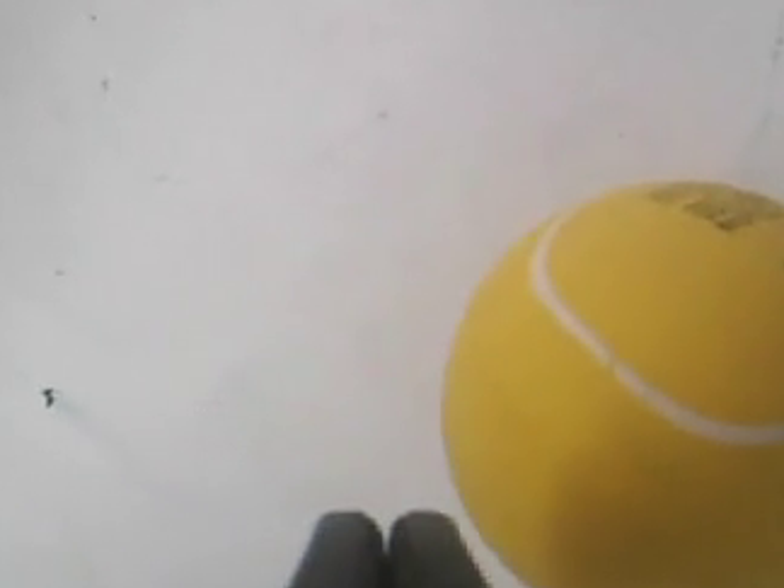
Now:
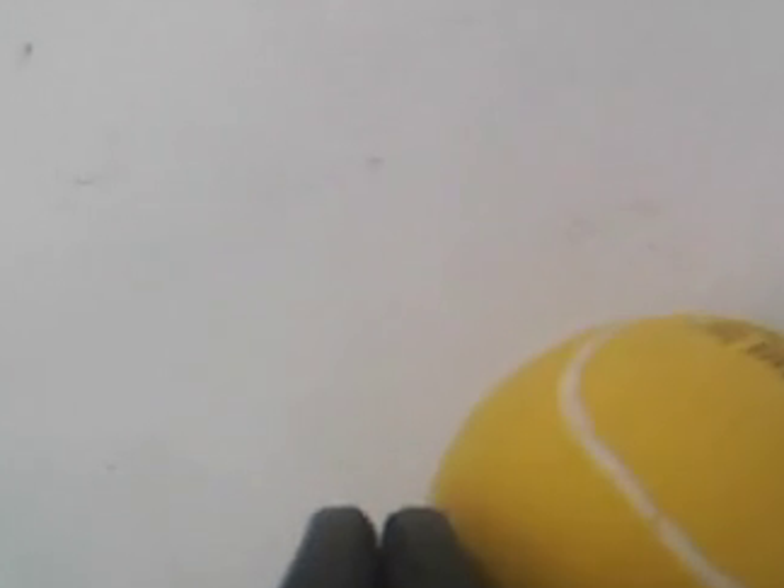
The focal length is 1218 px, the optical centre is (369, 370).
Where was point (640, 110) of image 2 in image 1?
[590, 25]
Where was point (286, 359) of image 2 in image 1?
[336, 290]
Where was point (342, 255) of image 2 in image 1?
[367, 196]
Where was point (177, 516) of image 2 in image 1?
[270, 435]
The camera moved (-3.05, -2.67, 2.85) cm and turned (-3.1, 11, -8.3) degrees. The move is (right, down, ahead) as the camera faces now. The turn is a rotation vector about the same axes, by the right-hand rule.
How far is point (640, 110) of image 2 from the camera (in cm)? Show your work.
Same point in image 1: (590, 25)
Lens distortion: small
With the camera's turn undone = (590, 25) rotated by (3.1, -11, 8.3) degrees = (408, -21)
Parallax in x = 408 - 640 = -232 px
Pixels from centre = 408 - 369 = 39 px
Depth = (focal length * move right - pixels from centre * move ahead) / parallax = (1218 * (-3.05) - 39 * 2.85) / (-232) = (-3714.9 - 111.15) / (-232) = -3826.05 / (-232) = 16.5 cm
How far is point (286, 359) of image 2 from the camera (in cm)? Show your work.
Same point in image 1: (336, 290)
Lens distortion: small
With the camera's turn undone = (336, 290) rotated by (3.1, -11, 8.3) degrees = (115, 200)
Parallax in x = 115 - 286 = -171 px
Pixels from centre = 115 - 369 = -254 px
Depth = (focal length * move right - pixels from centre * move ahead) / parallax = (1218 * (-3.05) - (-254) * 2.85) / (-171) = (-3714.9 - (-723.9)) / (-171) = -2991 / (-171) = 17.5 cm
